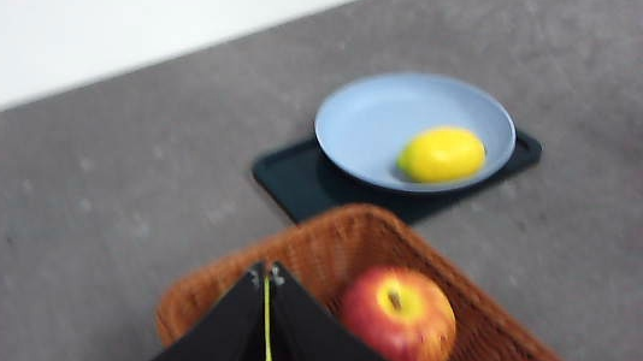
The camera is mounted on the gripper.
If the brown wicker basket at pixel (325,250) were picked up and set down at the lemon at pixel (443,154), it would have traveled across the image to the right.
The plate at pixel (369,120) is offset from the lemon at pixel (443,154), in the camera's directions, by 1.7 inches to the left, 1.7 inches up and 5.0 inches forward.
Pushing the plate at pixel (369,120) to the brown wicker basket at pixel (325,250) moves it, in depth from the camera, closer
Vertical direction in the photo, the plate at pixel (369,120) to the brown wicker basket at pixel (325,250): down.
